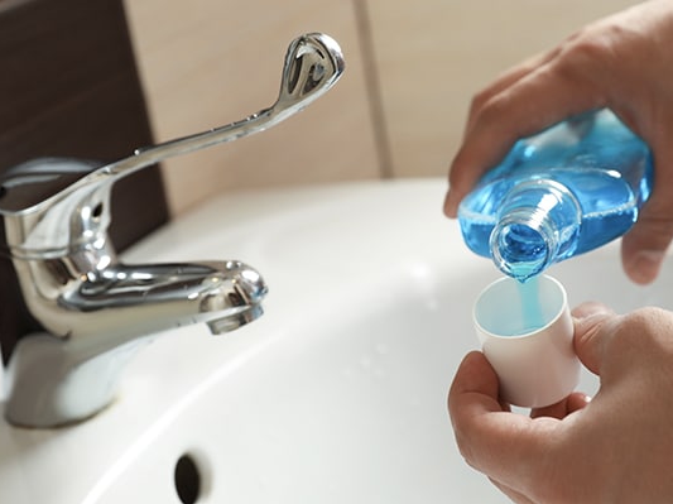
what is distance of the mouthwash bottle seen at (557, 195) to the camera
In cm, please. around 70.7 centimeters
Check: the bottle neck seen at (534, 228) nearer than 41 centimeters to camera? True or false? false
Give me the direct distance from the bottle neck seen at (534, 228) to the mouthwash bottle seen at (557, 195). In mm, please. around 38 millimeters
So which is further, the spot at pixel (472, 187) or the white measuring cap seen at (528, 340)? the spot at pixel (472, 187)
